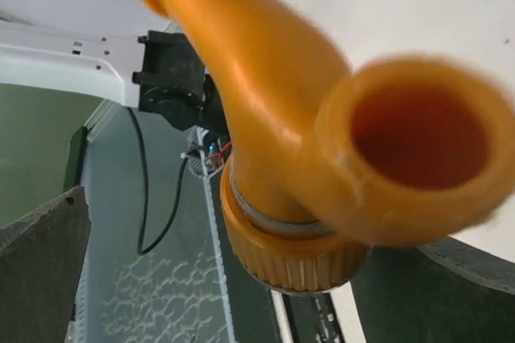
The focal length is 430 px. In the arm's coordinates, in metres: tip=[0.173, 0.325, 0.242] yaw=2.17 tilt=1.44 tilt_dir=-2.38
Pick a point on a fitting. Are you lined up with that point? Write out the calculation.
Fitting: at (379, 154)
Spot straight below the gripper: (493, 276)
Error right in the picture ≈ 0.084 m (measured in the arm's xy plane; from this camera angle, the point appears left of the landing spot)
Error up in the picture ≈ -0.028 m (measured in the arm's xy plane; from this camera angle, the point appears above the landing spot)
Picture right, in the arm's axes = (cos(yaw), sin(yaw)) = (cos(2.17), sin(2.17)) = (-0.564, 0.826)
Picture up, in the arm's axes = (-sin(yaw), cos(yaw)) = (-0.826, -0.564)
Move = error right × picture right + error up × picture up = 0.084 × (-0.564, 0.826) + (-0.028) × (-0.826, -0.564) = (-0.024, 0.085) m
New position = tip + move = (0.173, 0.325) + (-0.024, 0.085) = (0.149, 0.410) m
Distance to move = √((-0.024)² + 0.085²) = 0.088 m
Lined up (within 0.02 m)? 0.088 ≥ 0.02, so no
